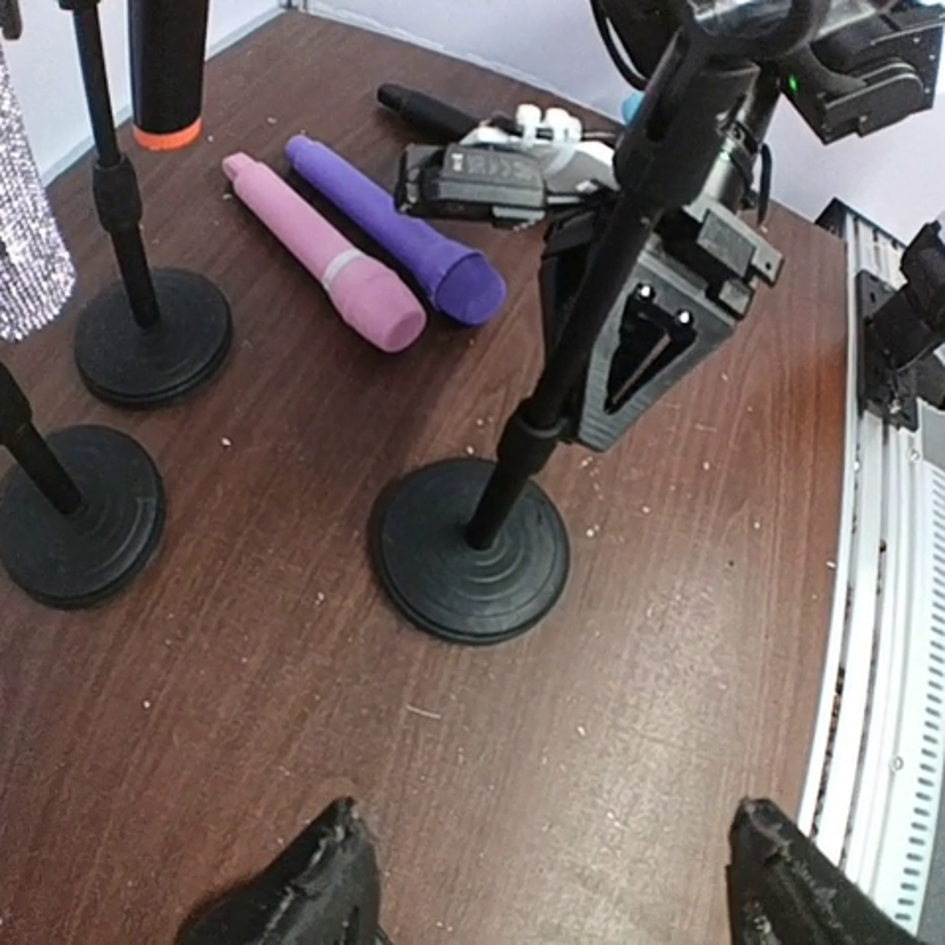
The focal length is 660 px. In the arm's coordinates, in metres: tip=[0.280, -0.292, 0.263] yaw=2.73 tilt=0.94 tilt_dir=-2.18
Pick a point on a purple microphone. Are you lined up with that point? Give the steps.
Purple microphone: at (465, 290)
Going straight down, the gripper lands at: (426, 820)
Gap right in the image ≈ -0.006 m (measured in the arm's xy plane; from this camera angle, the point appears right of the landing spot)
Gap up in the image ≈ 0.320 m
Image right, in the arm's axes = (cos(yaw), sin(yaw)) = (cos(2.73), sin(2.73)) = (-0.916, 0.400)
Image up, in the arm's axes = (-sin(yaw), cos(yaw)) = (-0.400, -0.916)
Move = gap right × image right + gap up × image up = -0.006 × (-0.916, 0.400) + 0.320 × (-0.400, -0.916) = (-0.123, -0.296) m
Goal = tip + move = (0.280, -0.292) + (-0.123, -0.296) = (0.157, -0.588) m
Length of the move = √((-0.123)² + (-0.296)²) = 0.321 m
Lined up (within 0.02 m)? 0.321 ≥ 0.02, so no
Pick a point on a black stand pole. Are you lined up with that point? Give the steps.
Black stand pole: at (156, 333)
Going straight down, the gripper lands at: (426, 820)
Gap right in the image ≈ -0.200 m
Gap up in the image ≈ 0.258 m
Image right, in the arm's axes = (cos(yaw), sin(yaw)) = (cos(2.73), sin(2.73)) = (-0.916, 0.400)
Image up, in the arm's axes = (-sin(yaw), cos(yaw)) = (-0.400, -0.916)
Move = gap right × image right + gap up × image up = -0.200 × (-0.916, 0.400) + 0.258 × (-0.400, -0.916) = (0.080, -0.316) m
Goal = tip + move = (0.280, -0.292) + (0.080, -0.316) = (0.360, -0.608) m
Length of the move = √(0.080² + (-0.316)²) = 0.326 m
Lined up (within 0.02 m)? 0.326 ≥ 0.02, so no
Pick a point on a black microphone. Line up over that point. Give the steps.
Black microphone: at (168, 28)
Going straight down, the gripper lands at: (426, 820)
Gap right in the image ≈ -0.153 m
Gap up in the image ≈ 0.248 m
Image right, in the arm's axes = (cos(yaw), sin(yaw)) = (cos(2.73), sin(2.73)) = (-0.916, 0.400)
Image up, in the arm's axes = (-sin(yaw), cos(yaw)) = (-0.400, -0.916)
Move = gap right × image right + gap up × image up = -0.153 × (-0.916, 0.400) + 0.248 × (-0.400, -0.916) = (0.041, -0.288) m
Goal = tip + move = (0.280, -0.292) + (0.041, -0.288) = (0.321, -0.580) m
Length of the move = √(0.041² + (-0.288)²) = 0.291 m
Lined up before moving (within 0.02 m)? 0.291 ≥ 0.02, so no
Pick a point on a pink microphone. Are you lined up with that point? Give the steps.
Pink microphone: at (375, 304)
Going straight down, the gripper lands at: (426, 820)
Gap right in the image ≈ -0.062 m
Gap up in the image ≈ 0.292 m
Image right, in the arm's axes = (cos(yaw), sin(yaw)) = (cos(2.73), sin(2.73)) = (-0.916, 0.400)
Image up, in the arm's axes = (-sin(yaw), cos(yaw)) = (-0.400, -0.916)
Move = gap right × image right + gap up × image up = -0.062 × (-0.916, 0.400) + 0.292 × (-0.400, -0.916) = (-0.060, -0.292) m
Goal = tip + move = (0.280, -0.292) + (-0.060, -0.292) = (0.220, -0.584) m
Length of the move = √((-0.060)² + (-0.292)²) = 0.298 m
Lined up (within 0.02 m)? 0.298 ≥ 0.02, so no
